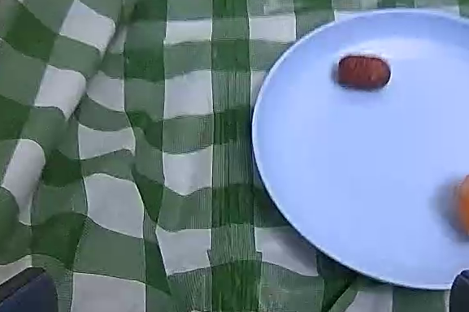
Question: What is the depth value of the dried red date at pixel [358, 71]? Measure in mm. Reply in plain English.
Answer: About 370 millimetres from the camera.

